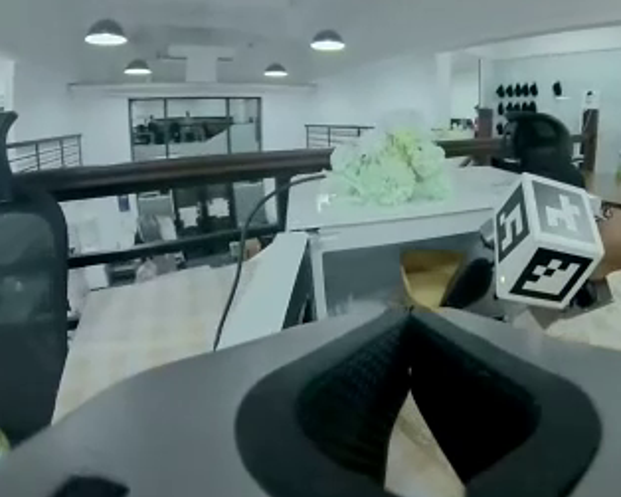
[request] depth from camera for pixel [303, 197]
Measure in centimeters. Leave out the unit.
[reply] 42.6
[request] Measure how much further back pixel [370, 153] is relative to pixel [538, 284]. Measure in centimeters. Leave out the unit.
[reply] 15.5
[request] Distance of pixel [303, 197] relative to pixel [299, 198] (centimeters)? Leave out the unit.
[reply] 0.7
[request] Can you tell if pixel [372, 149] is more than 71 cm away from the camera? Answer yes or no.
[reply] No.
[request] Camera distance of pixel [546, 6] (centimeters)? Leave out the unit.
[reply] 173.1
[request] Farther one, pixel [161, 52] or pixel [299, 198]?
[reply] pixel [161, 52]
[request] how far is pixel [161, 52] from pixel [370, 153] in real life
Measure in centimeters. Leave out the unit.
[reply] 699.9
